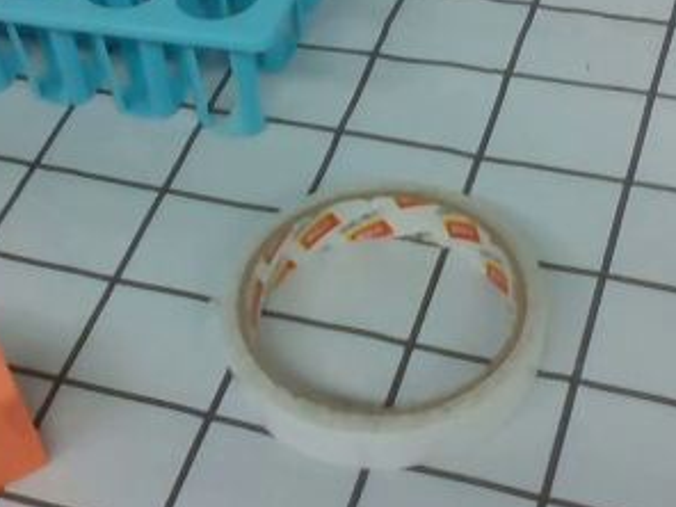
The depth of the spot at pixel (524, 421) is 39.2 cm.
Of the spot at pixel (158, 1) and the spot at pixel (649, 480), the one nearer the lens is the spot at pixel (649, 480).
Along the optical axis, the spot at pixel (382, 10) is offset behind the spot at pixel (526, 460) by 12.6 cm.
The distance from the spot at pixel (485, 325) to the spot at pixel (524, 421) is 3.5 cm.
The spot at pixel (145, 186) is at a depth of 45.9 cm.
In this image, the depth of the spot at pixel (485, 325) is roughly 41.4 cm.
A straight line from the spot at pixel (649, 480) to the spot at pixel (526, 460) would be 3.3 cm long.
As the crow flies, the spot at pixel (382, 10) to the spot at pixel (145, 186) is 11.7 cm.
